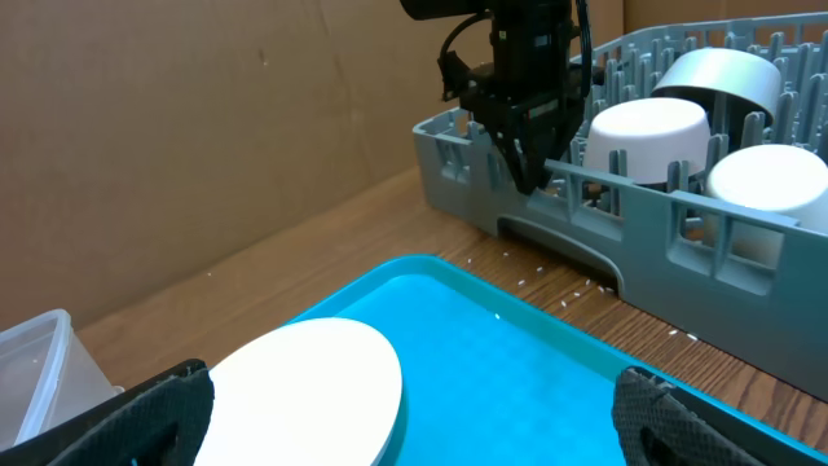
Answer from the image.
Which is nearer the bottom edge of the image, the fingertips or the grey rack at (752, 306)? The fingertips
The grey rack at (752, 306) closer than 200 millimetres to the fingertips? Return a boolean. False
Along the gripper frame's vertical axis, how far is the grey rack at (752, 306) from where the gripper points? Down by 81 millimetres
